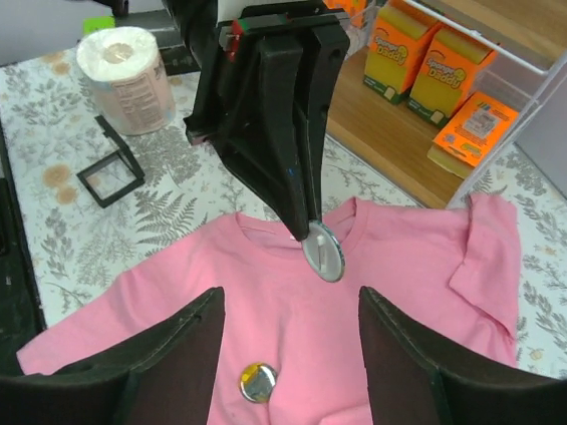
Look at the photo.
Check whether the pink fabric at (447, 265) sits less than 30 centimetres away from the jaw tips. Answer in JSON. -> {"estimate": false}
